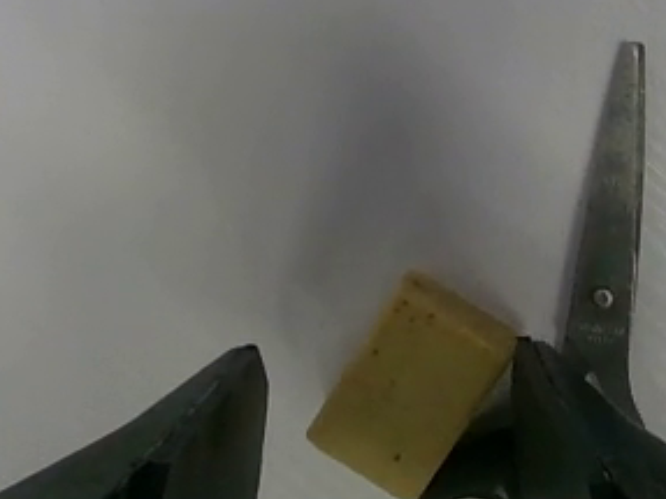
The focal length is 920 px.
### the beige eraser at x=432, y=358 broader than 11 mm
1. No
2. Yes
2. Yes

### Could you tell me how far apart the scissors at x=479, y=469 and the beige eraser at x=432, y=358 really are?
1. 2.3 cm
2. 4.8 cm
1. 2.3 cm

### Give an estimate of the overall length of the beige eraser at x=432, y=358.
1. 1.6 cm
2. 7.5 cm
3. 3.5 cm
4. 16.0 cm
3. 3.5 cm

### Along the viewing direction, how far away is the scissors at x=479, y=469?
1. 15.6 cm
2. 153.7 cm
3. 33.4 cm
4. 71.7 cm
1. 15.6 cm

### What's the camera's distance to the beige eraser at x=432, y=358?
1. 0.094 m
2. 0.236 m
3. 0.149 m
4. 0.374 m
3. 0.149 m

